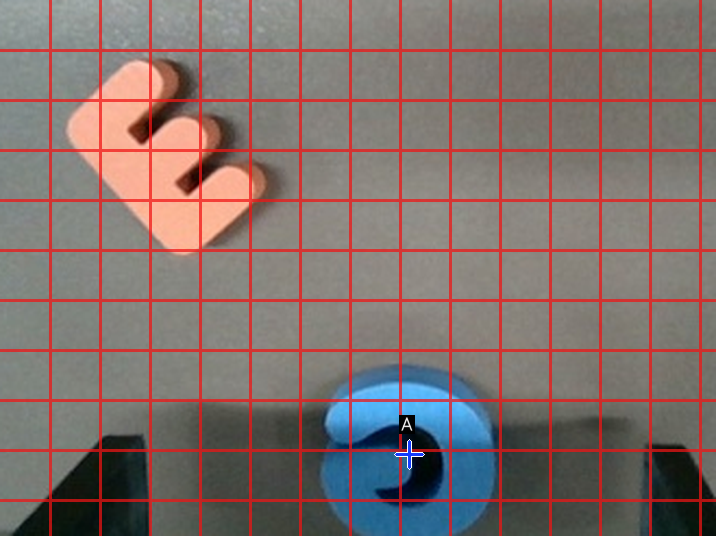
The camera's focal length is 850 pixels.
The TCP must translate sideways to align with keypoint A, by 0.003 m right.
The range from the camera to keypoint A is 0.153 m.
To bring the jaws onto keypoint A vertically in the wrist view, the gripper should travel 0.010 m up.
